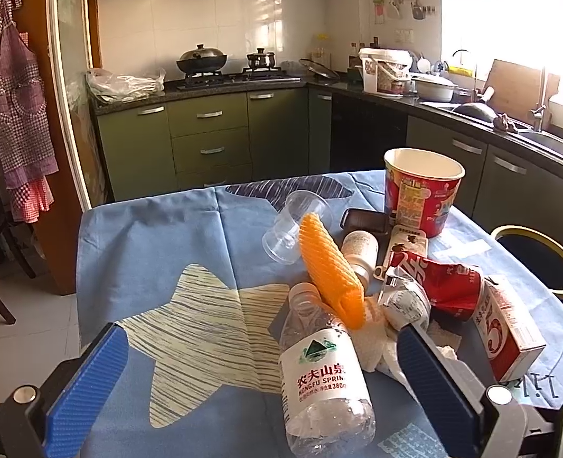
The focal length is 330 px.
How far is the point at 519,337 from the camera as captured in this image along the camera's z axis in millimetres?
230

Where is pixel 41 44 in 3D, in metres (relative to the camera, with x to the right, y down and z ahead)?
(-0.855, -0.683, 0.797)

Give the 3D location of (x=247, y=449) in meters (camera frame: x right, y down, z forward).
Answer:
(-0.024, 0.172, 0.211)

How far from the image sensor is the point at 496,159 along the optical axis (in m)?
0.83

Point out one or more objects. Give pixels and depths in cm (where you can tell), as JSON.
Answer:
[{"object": "milk carton", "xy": [509, 329], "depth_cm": 24.1}, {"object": "red paper bucket", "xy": [422, 197], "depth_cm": 42.4}, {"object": "crushed red can", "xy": [438, 284], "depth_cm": 30.2}, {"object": "clear water bottle", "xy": [321, 382]}, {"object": "orange foam net", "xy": [330, 274]}, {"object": "clear plastic cup", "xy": [296, 226]}]

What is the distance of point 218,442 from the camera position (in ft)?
0.71

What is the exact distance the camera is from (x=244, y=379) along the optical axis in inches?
10.67

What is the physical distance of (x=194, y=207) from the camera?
0.53 meters

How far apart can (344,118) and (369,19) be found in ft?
2.99

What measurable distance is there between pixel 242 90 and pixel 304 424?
1.80 meters

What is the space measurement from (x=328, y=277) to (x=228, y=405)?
144 mm

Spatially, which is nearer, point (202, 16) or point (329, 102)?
point (329, 102)

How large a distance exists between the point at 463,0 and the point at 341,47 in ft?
3.34

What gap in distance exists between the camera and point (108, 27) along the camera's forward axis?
1617mm

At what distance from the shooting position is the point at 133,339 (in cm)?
30.5

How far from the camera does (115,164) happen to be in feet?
5.35

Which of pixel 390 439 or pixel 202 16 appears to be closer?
pixel 390 439

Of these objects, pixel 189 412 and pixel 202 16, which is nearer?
pixel 189 412
